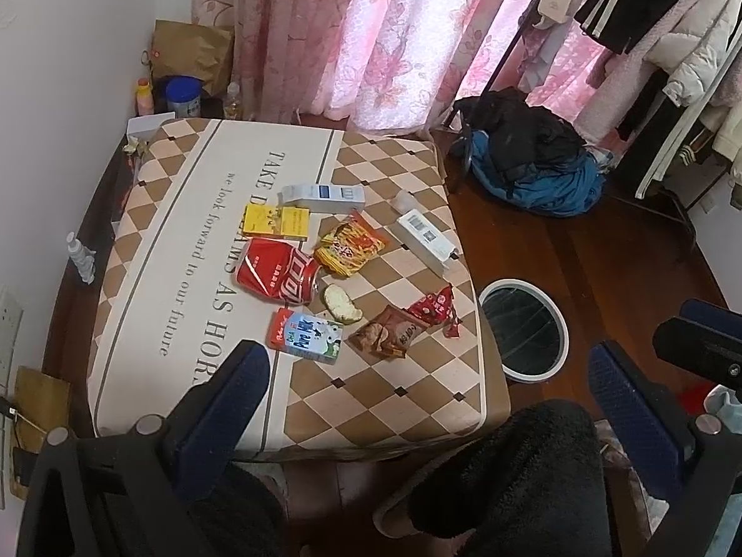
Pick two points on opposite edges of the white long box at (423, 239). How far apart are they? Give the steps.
Real size: about 11.0 cm
Endpoints: (399, 216), (450, 264)
Apparent size = sqrt((450 - 399)^2 + (264 - 216)^2) = 70 px
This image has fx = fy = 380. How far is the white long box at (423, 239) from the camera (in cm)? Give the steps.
Depth = focal length * real size / apparent size = 380 * 11.0 / 70 = 59.7 cm
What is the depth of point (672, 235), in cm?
185.0
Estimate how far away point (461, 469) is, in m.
0.529
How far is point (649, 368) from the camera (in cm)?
120.9
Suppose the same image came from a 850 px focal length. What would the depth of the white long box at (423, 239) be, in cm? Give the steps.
Depth = focal length * real size / apparent size = 850 * 11.0 / 70 = 133.6 cm
